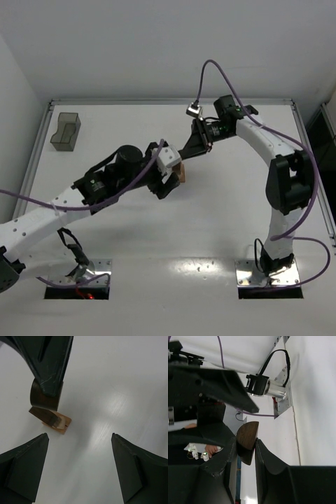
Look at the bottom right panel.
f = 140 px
Work out which of the dark brown half-round block @ (249, 434) and the spot at pixel (246, 368) is closer to the camera.
(A) the spot at pixel (246, 368) (B) the dark brown half-round block @ (249, 434)
Answer:
(B)
What is the range offset of the spot at pixel (314, 446) behind the spot at pixel (226, 436)?
(A) 6 inches (B) 3 inches (C) 2 inches (D) 1 inch
Answer:
(A)
camera to the spot at pixel (195, 366) distance pls
(A) 7 inches (B) 11 inches
Answer:
(A)
Say the depth of the spot at pixel (233, 367).
(A) 38 inches (B) 18 inches
Answer:
(A)
How far back from the lens is the spot at pixel (231, 459)?
(A) 2 inches (B) 4 inches (C) 1 inch (D) 6 inches
Answer:
(B)
need distance the spot at pixel (246, 368) to the dark brown half-round block @ (249, 434)
(A) 36 inches (B) 12 inches (C) 7 inches (D) 21 inches
Answer:
(A)
